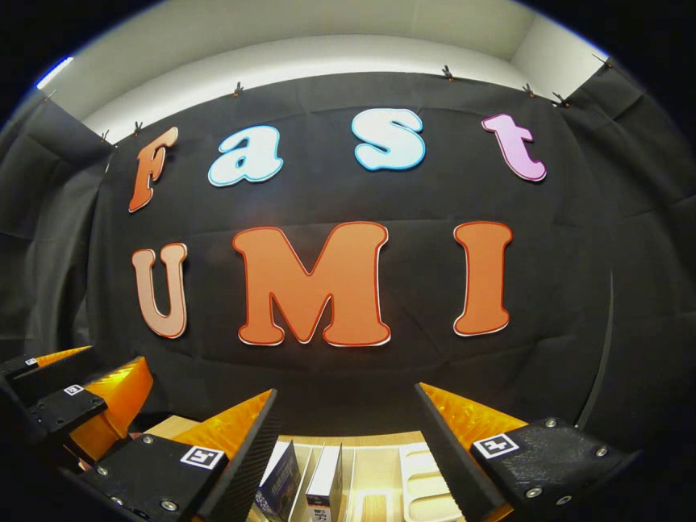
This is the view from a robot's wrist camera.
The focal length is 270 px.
(1) From the camera, how far is the spot at pixel (132, 352)? Reply in plain English.
Solution: 606 mm.
(2) Estimate depth: the spot at pixel (495, 251). Reply in plain English.
Solution: 536 mm, roughly.
(3) Distance of the spot at pixel (335, 114) from camera < 260 mm?
Solution: Nope.
(4) I'd like to know the distance between the spot at pixel (327, 284) and the spot at pixel (189, 123). Reply in plain English.
Solution: 764 mm or so.
